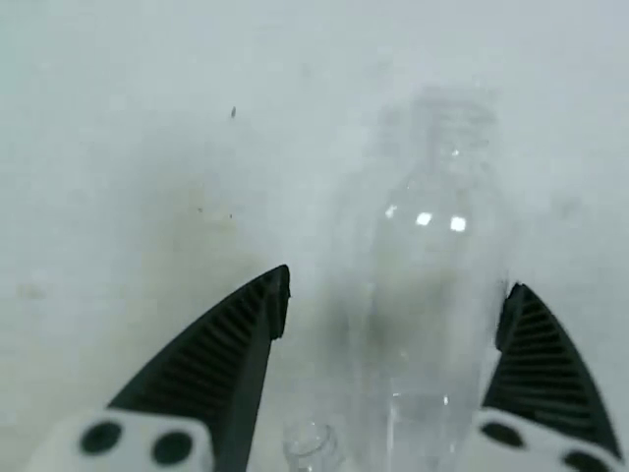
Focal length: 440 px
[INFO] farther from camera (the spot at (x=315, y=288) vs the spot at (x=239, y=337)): The spot at (x=315, y=288).
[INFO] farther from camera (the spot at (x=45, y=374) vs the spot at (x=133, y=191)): The spot at (x=45, y=374).
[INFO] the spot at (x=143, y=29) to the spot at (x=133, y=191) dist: 0.052 m.
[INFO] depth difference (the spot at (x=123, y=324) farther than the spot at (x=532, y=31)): 0.043 m.
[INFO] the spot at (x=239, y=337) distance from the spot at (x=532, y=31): 0.118 m.
